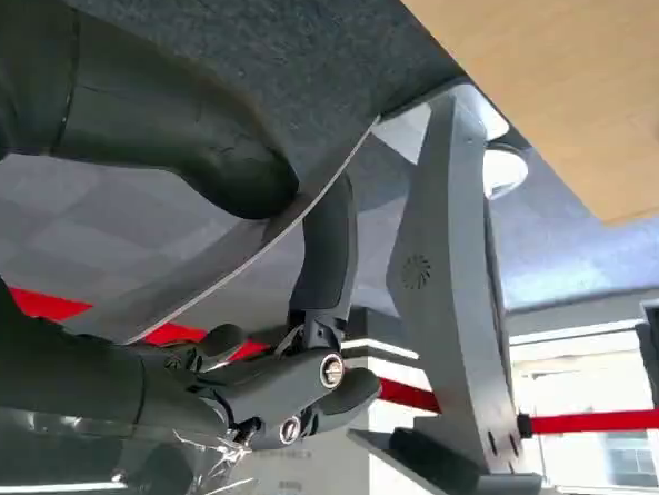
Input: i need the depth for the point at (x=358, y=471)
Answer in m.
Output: From where the picture was taken, the point at (x=358, y=471) is about 2.96 m away.
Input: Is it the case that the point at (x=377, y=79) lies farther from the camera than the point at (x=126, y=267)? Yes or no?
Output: no
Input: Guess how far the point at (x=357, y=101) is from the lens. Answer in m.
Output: By my estimate, the point at (x=357, y=101) is 1.44 m from the camera.
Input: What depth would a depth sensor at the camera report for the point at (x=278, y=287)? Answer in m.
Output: The camera is separated from the point at (x=278, y=287) by 3.05 m.
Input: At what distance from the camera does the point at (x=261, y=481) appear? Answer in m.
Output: The point at (x=261, y=481) appears at a camera distance of 3.41 m.
